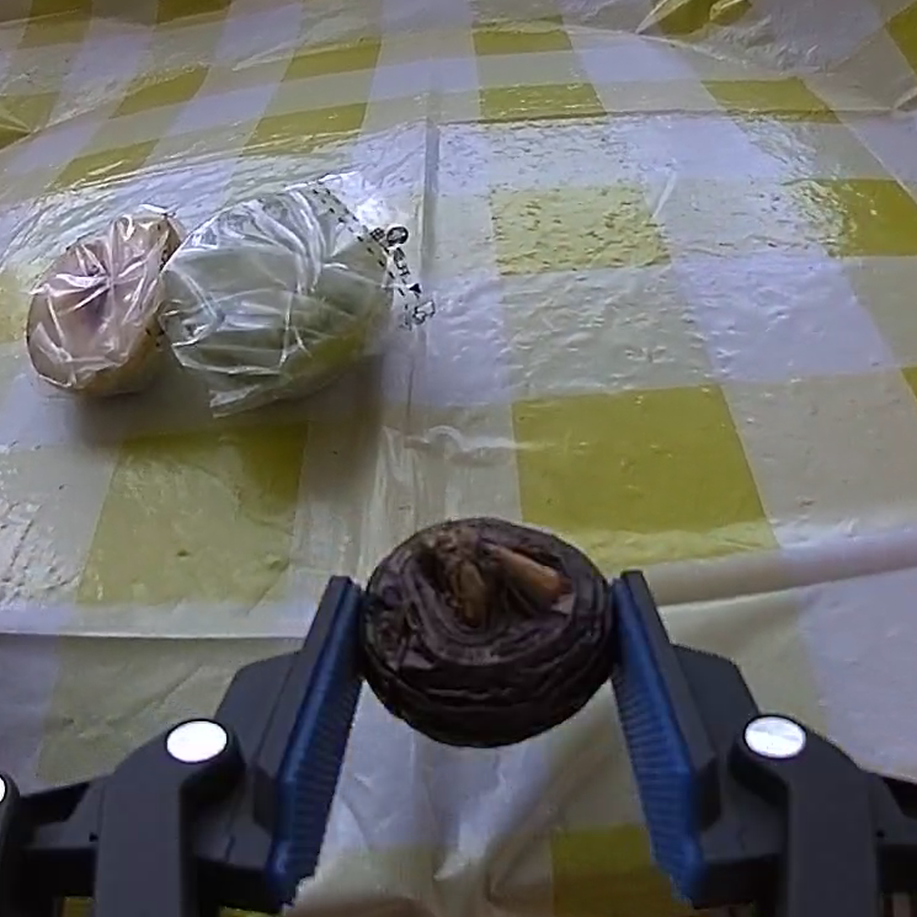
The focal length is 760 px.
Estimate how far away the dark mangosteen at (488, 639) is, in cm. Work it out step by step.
Actual span ≈ 3.5 cm
Opposite edges: (484, 517), (493, 747)
Span in the image = √((493 − 484)² + (747 − 517)²) = 230 px
Distance from the camera = focal length × actual span / span in the image = 760 × 3.5 / 230 = 11.6 cm
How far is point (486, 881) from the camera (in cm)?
11.6
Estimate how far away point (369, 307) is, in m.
0.19
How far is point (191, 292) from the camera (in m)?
0.18
